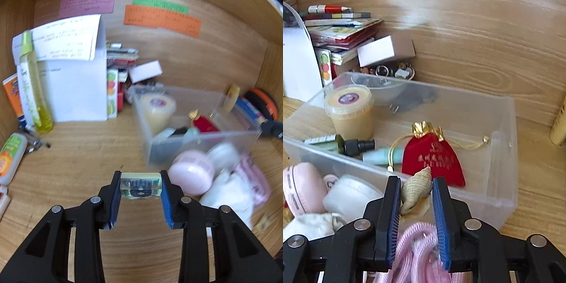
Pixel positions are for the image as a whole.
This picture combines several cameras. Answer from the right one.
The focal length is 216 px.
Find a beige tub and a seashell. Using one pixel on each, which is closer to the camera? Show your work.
Beige tub: at (349, 112), depth ≈ 25.5 cm
Seashell: at (416, 189), depth ≈ 11.8 cm
Depths: 11.8 < 25.5
Closer: seashell
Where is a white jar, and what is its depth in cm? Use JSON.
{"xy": [352, 195], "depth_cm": 17.1}
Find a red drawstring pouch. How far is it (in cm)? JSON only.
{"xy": [432, 158], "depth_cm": 24.6}
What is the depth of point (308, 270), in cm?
6.1
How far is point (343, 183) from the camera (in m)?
0.177
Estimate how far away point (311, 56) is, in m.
0.310
